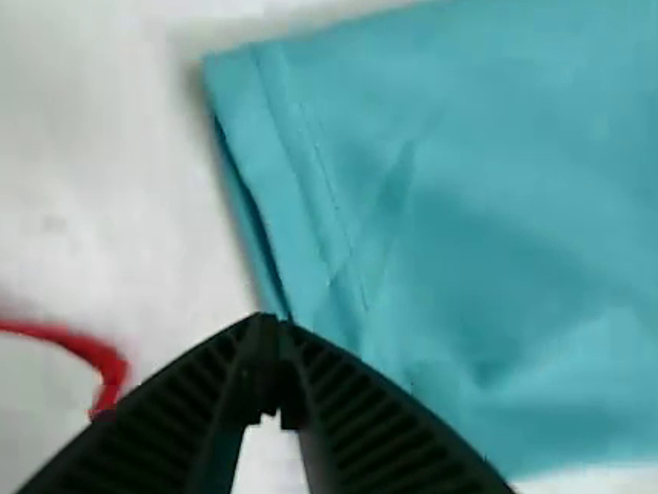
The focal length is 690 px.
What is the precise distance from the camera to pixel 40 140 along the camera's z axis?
174 mm

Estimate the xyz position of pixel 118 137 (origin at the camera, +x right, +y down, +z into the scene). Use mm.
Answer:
(-53, -28, 174)

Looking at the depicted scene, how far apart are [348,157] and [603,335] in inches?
3.45

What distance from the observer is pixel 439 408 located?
0.671ft

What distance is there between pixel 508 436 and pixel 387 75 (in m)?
0.112

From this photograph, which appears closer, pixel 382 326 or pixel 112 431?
pixel 112 431

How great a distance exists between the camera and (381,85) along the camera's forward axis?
0.170m

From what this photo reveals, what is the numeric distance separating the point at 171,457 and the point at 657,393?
0.525ft

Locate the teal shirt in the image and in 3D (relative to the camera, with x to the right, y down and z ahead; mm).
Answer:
[559,175], at (59, -18, 179)

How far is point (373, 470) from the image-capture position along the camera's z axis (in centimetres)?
9.2

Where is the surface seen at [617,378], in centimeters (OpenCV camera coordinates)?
(8.2, 3.7, 20.1)

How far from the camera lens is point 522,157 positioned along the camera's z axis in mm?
177

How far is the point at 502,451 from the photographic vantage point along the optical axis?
21.0 centimetres

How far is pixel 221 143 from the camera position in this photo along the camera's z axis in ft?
0.573

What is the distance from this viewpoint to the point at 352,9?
16.3 cm

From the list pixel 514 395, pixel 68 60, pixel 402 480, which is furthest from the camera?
pixel 514 395
